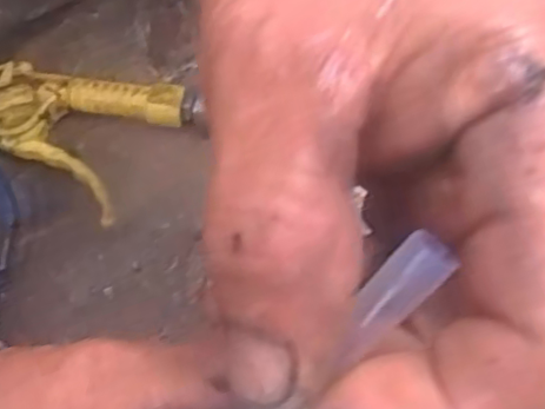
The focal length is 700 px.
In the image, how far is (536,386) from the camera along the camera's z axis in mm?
99

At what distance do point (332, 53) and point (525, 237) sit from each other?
0.04 metres

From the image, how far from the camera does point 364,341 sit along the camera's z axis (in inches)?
4.75

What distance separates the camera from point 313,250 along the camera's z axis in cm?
10.8

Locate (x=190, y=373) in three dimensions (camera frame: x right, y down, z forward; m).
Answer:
(-0.020, 0.040, 0.165)

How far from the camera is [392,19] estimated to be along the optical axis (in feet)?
0.36

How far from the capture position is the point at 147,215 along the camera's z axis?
364 millimetres

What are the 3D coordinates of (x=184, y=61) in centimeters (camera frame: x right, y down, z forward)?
(-5.2, -8.4, 40.7)

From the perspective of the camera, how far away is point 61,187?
363 mm

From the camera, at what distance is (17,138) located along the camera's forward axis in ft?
1.18

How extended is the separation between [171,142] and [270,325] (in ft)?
0.92

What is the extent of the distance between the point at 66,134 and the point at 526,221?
0.32 metres

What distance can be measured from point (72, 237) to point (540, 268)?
29.4cm

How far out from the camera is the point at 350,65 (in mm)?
109

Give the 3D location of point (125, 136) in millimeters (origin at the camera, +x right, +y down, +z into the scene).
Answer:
(-82, -38, 383)

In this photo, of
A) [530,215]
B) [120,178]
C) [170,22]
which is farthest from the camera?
[170,22]

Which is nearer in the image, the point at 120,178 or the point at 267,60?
the point at 267,60

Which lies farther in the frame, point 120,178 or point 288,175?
point 120,178

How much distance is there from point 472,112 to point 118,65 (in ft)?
1.07

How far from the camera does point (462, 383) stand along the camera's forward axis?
4.16 inches

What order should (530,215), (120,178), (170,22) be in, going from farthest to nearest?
(170,22) → (120,178) → (530,215)

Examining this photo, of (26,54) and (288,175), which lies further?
(26,54)
